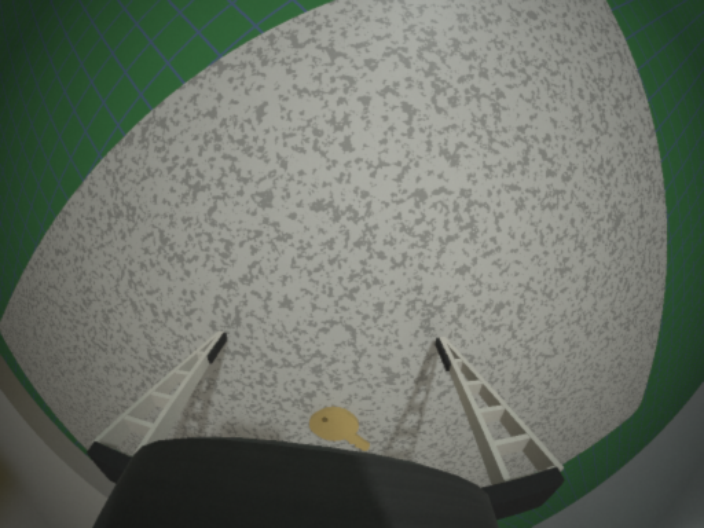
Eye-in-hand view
Prompt: The spot at (509, 327) is it farther from camera than the spot at (602, 442)?
Response: nope

Prompt: The key at (337, 426) or the spot at (117, 84): which one is farther away from the camera? Use a full sentence.
Response: Ranking the key at (337, 426) and the spot at (117, 84) by depth, the farther comes out as the key at (337, 426).

Prompt: Estimate the real-world distance between the spot at (447, 332) and the key at (337, 426). Use a full sentence.
Response: Between the spot at (447, 332) and the key at (337, 426), the distance is 0.082m.

Prompt: What distance is the spot at (569, 484) from the camera at? Use a full sentence.
Response: The z-distance from the camera to the spot at (569, 484) is 0.217m.

Prompt: Let me know the depth of the spot at (657, 377). Tell me briefly.
Response: The depth of the spot at (657, 377) is 0.164m.

Prompt: Measured from the camera, is the spot at (447, 332) farther than the spot at (651, 391)?
Response: nope

